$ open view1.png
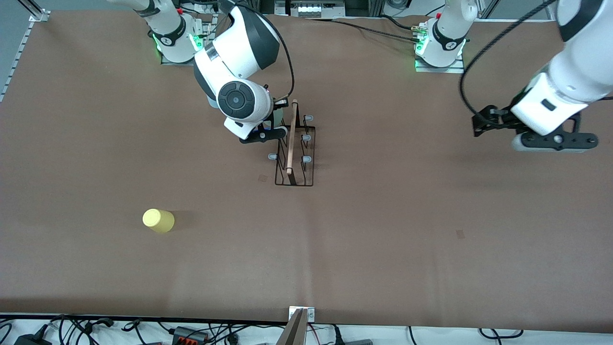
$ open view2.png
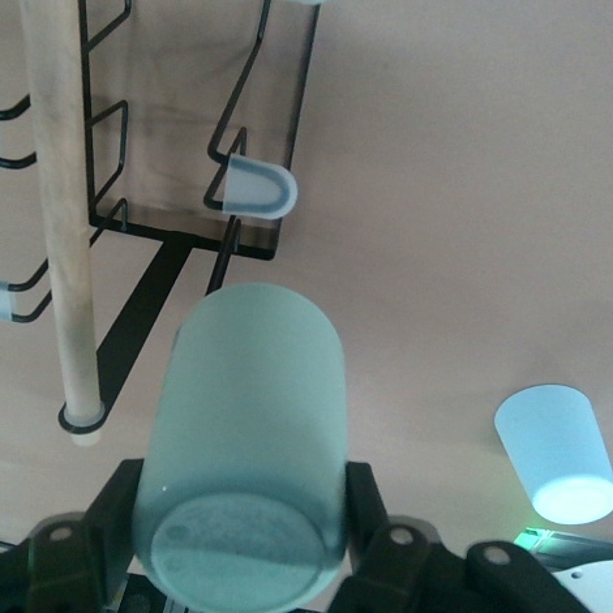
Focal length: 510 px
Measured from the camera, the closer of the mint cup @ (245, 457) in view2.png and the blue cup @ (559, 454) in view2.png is the mint cup.
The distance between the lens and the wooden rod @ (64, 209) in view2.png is 6.0 in.
